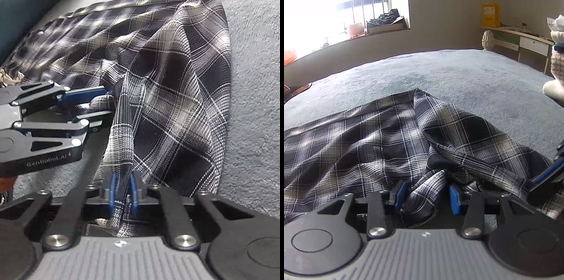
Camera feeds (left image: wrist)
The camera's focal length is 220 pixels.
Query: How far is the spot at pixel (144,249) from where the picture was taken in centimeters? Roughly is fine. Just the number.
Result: 6
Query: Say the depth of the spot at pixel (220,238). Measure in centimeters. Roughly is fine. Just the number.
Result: 6
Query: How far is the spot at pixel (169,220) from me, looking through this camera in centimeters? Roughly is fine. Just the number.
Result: 7
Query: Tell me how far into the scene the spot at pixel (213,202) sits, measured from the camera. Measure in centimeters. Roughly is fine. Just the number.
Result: 9
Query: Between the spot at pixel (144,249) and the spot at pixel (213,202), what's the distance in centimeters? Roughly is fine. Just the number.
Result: 5
